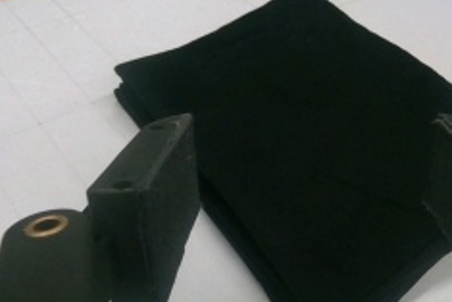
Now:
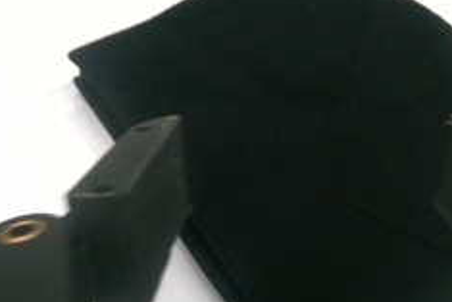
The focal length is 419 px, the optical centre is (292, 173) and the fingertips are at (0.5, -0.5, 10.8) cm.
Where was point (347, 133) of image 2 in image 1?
[335, 128]
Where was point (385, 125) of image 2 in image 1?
[365, 123]
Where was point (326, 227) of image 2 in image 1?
[318, 192]
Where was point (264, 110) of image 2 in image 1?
[269, 111]
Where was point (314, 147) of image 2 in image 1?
[309, 137]
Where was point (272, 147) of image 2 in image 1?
[275, 137]
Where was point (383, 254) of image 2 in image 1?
[365, 211]
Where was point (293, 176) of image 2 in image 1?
[292, 157]
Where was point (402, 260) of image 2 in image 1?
[381, 215]
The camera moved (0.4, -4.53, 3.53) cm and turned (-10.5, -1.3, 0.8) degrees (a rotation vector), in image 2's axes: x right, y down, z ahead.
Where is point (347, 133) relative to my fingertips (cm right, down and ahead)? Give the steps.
In image 1: (335, 128)
Lens distortion: small
Corrected for the turn = (335, 128) rotated by (10.5, 1.3, -0.8) degrees = (345, 47)
Shift in y = 47 - 133 = -86 px
Pixels from centre = 47 - 173 = -126 px
Depth = (focal length × move down - pixels from centre × move ahead) / shift = (419 × (-4.53) - (-126) × 3.53) / (-86) = (-1898.07 - (-444.78)) / (-86) = -1453.29 / (-86) = 16.9 cm
Right of the camera = (x - centre x) × depth / focal length = (347 - 292) × 16.9 / 419 = 2.2 cm
Down from the camera = (y - centre y) × depth / focal length = (133 - 173) × 16.9 / 419 = -1.6 cm
From the fingertips = (right, down, depth) - fingertips = (2.2, -1.6, 16.9) - (0.5, -0.5, 10.8) = (1.7, -1.1, 6.1) cm
Between the fingers? no
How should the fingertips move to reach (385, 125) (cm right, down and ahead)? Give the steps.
In image 1: (365, 123)
Lens distortion: small
Corrected for the turn = (365, 123) rotated by (10.5, 1.3, -0.8) degrees = (377, 41)
Shift in y = 41 - 125 = -84 px
Pixels from centre = 41 - 173 = -132 px
Depth = (focal length × move down - pixels from centre × move ahead) / shift = (419 × (-4.53) - (-132) × 3.53) / (-84) = (-1898.07 - (-465.96)) / (-84) = -1432.11 / (-84) = 17.0 cm
Right of the camera = (x - centre x) × depth / focal length = (385 - 292) × 17.0 / 419 = 3.8 cm
Down from the camera = (y - centre y) × depth / focal length = (125 - 173) × 17.0 / 419 = -1.9 cm
From the fingertips = (right, down, depth) - fingertips = (3.8, -1.9, 17.0) - (0.5, -0.5, 10.8) = (3.3, -1.4, 6.2) cm
Between the fingers? no
